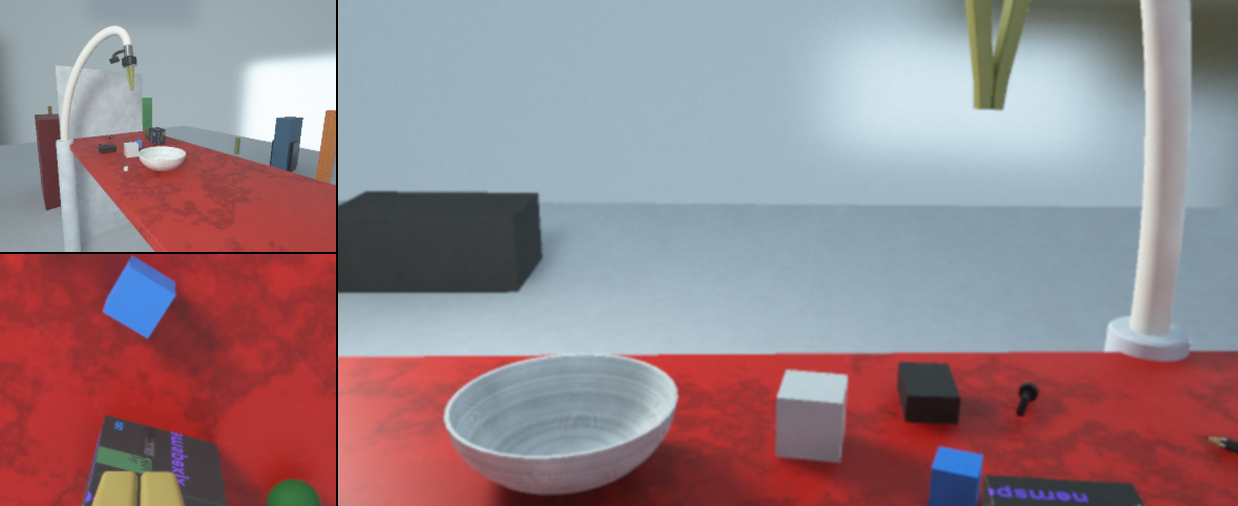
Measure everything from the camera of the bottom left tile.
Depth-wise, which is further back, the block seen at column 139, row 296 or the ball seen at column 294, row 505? The ball.
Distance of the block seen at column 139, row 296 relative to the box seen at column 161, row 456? Approx. 11.7 centimetres.
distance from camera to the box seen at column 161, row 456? Approx. 44.2 centimetres.
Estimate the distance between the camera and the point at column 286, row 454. Approx. 49.2 centimetres.
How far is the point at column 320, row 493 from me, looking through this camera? Approx. 50.7 centimetres.
